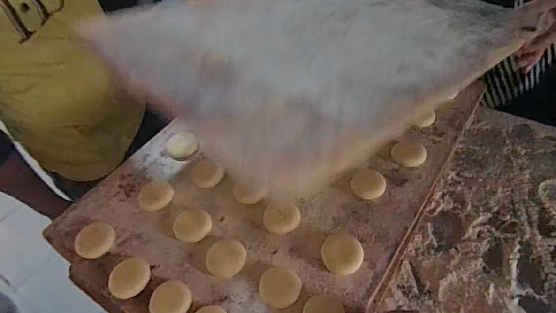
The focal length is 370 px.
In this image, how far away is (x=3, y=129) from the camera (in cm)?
75.3

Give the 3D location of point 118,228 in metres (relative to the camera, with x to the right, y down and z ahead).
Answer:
(-0.218, 0.099, 0.509)

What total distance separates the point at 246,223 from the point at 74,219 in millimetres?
246

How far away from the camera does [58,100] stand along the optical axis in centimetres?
83.4

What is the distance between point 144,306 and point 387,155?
0.381 meters

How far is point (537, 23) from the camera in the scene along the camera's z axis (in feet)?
1.794

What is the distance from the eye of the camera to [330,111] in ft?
1.232

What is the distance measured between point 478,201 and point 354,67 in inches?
11.38

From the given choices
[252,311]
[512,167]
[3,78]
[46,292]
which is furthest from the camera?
[46,292]

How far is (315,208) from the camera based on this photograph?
19.67 inches

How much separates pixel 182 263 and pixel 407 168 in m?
0.337

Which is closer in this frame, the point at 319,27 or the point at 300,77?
the point at 300,77

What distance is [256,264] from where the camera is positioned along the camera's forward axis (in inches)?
17.89

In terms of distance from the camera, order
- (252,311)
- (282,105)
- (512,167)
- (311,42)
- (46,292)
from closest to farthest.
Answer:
(282,105) → (252,311) → (311,42) → (512,167) → (46,292)

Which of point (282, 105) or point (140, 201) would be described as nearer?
point (282, 105)

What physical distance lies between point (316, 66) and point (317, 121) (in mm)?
109

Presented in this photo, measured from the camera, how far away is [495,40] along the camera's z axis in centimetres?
53.4

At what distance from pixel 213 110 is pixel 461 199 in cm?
40.4

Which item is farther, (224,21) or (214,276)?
(224,21)

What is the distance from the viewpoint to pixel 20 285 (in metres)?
1.423

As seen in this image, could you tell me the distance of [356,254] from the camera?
45.0cm

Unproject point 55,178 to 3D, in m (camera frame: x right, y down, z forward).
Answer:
(-0.509, 0.052, 0.859)

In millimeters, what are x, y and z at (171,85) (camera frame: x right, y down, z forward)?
(-112, -74, 394)
